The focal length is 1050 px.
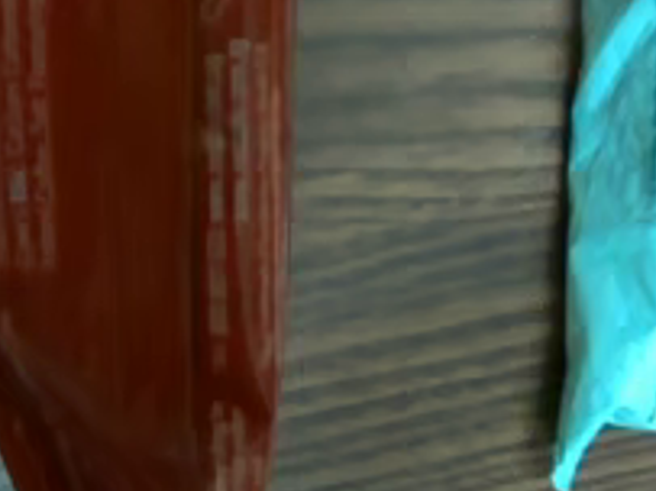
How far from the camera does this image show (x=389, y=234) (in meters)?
0.152

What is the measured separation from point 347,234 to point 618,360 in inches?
1.60

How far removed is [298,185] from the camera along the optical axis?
0.482ft

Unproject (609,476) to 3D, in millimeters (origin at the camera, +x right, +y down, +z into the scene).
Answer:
(44, 37, 173)

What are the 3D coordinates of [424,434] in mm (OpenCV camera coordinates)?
(14, 29, 162)

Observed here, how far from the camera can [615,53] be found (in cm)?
14.1

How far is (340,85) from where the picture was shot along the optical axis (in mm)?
145

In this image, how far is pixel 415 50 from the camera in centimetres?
14.6

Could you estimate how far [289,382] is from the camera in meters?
0.154

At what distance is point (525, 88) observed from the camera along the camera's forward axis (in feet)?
0.500

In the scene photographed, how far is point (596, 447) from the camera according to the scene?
0.171 m

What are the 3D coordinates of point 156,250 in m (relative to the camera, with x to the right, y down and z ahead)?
(-0.013, 0.000, 0.077)

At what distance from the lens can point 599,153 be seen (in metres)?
0.148
